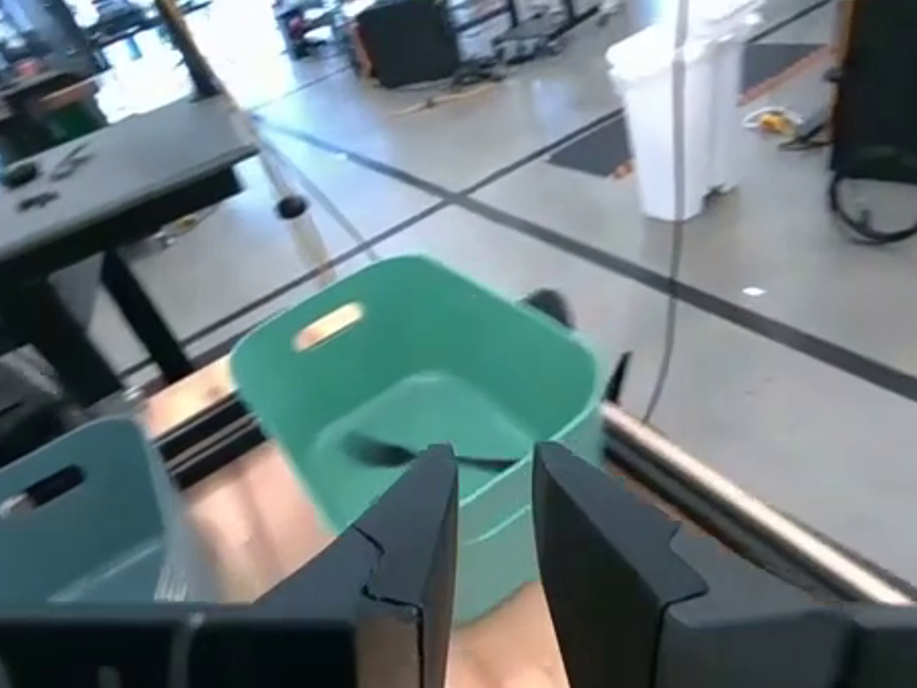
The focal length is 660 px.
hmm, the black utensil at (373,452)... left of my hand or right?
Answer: left
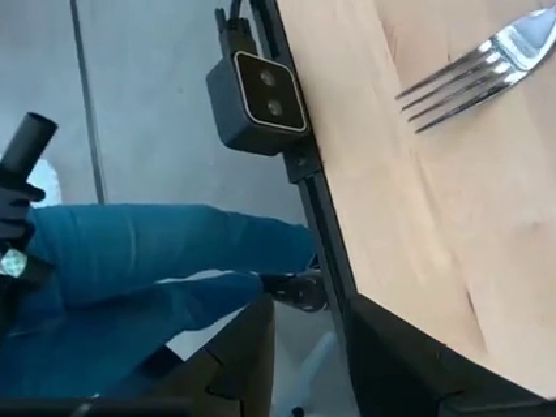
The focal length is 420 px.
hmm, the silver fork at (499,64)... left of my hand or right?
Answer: right
